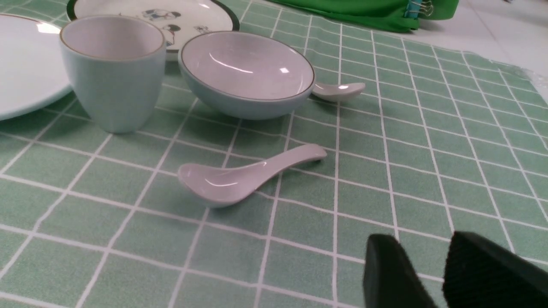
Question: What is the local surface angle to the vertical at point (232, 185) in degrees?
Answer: Roughly 56°

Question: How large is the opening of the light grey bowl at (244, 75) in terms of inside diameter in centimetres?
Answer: Roughly 11.7 cm

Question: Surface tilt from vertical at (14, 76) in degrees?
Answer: Roughly 90°

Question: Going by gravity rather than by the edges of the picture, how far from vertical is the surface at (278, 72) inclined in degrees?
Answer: Roughly 41°

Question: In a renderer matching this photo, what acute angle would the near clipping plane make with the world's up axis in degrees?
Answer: Roughly 40°

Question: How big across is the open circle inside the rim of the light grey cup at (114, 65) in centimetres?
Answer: Roughly 6.6 cm

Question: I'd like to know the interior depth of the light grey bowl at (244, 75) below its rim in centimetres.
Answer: Roughly 3.6 cm

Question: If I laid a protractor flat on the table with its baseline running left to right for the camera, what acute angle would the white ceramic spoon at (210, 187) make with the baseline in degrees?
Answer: Roughly 20°

